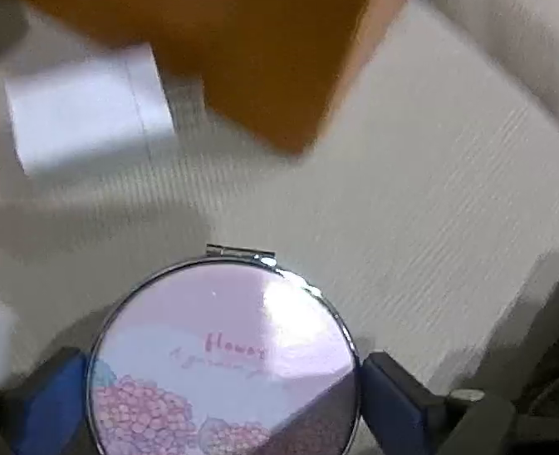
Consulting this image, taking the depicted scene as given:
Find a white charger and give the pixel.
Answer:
(88, 113)

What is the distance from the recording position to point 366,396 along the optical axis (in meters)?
0.13

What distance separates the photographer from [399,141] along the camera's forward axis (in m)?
0.25

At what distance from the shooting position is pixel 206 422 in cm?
12.9

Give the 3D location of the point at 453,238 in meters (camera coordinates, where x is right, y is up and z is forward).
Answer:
(0.070, -0.004, 0.242)

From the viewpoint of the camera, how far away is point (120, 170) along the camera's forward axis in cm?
22.6

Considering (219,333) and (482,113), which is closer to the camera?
(219,333)

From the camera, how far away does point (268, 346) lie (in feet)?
0.44

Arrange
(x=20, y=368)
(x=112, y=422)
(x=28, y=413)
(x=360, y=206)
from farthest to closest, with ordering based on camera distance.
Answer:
1. (x=360, y=206)
2. (x=20, y=368)
3. (x=112, y=422)
4. (x=28, y=413)

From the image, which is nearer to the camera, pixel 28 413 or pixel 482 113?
pixel 28 413

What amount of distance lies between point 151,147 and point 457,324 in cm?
13.1

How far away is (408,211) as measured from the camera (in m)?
0.24

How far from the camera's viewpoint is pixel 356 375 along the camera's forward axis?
0.442ft

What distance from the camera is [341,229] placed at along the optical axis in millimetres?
235

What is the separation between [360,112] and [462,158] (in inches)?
1.88

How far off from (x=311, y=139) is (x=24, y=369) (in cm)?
12.9

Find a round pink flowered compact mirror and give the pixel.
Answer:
[225,383]

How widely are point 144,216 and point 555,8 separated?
234 millimetres

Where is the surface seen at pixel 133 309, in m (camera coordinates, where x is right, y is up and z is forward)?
(-0.032, -0.018, 0.132)
